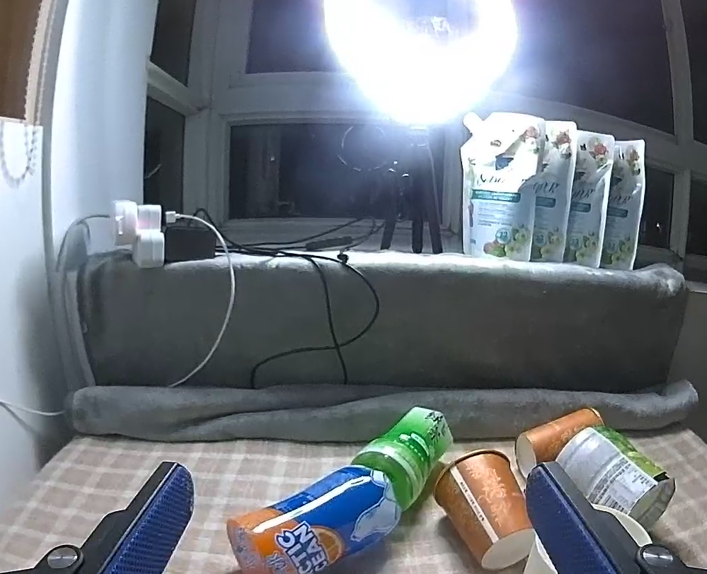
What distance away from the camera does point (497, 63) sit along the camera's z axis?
52.6 centimetres

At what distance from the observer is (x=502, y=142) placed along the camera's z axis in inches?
22.79

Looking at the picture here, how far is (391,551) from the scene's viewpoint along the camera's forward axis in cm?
29.7

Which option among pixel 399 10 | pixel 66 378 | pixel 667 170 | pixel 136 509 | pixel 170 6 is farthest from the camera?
pixel 667 170

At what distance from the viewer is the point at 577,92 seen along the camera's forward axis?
46.26 inches

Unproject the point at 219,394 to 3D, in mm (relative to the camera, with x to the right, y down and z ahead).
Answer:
(-153, 118, 465)

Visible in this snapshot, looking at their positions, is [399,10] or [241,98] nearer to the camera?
[399,10]

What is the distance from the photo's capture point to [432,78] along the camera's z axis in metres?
0.54

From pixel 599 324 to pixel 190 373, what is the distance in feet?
1.68

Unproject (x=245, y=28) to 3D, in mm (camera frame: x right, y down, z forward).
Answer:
(-310, -759, 1077)

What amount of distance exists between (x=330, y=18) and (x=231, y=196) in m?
0.82

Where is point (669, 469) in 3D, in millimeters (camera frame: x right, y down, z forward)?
(366, 196, 371)

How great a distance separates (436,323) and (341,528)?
276 millimetres

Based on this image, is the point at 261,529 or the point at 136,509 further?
the point at 261,529

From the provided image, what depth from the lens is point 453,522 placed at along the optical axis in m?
0.30

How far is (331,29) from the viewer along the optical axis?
0.50 metres

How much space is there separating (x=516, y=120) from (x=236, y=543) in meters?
0.61

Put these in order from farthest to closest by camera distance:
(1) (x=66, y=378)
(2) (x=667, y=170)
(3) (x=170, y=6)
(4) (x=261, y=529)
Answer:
1. (2) (x=667, y=170)
2. (3) (x=170, y=6)
3. (1) (x=66, y=378)
4. (4) (x=261, y=529)

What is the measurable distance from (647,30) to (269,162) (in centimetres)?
145.3

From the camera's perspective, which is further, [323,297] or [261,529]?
[323,297]

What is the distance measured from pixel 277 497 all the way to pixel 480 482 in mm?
185

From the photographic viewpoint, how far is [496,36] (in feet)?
1.69

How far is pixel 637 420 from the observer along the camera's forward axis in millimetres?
447
